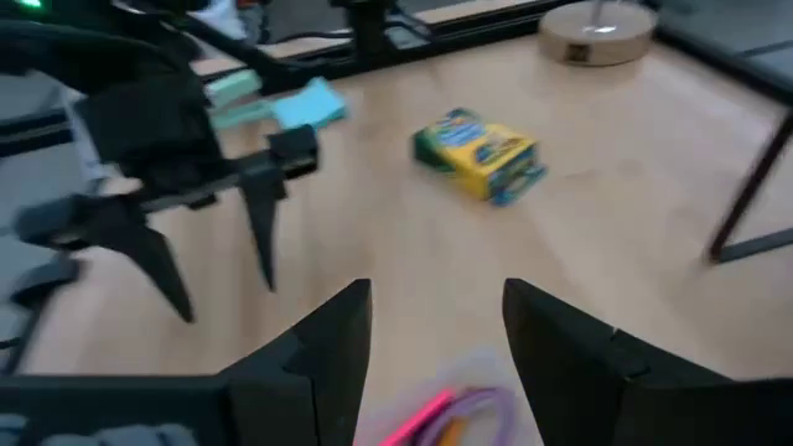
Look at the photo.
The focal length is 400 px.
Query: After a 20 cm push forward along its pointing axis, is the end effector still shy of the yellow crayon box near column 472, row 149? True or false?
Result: true
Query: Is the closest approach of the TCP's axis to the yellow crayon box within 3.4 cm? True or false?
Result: false
